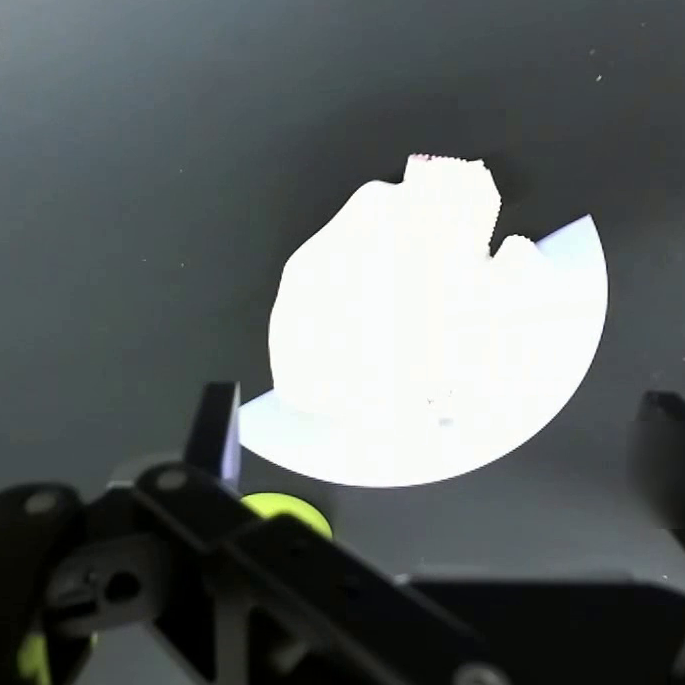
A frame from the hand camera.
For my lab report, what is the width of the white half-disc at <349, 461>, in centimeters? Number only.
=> 19.0
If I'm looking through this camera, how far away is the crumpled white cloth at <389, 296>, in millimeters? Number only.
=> 424
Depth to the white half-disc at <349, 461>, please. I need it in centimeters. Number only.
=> 49.3
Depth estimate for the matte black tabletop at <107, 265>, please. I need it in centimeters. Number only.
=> 43.4
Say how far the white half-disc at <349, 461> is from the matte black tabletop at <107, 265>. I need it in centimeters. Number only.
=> 20.3
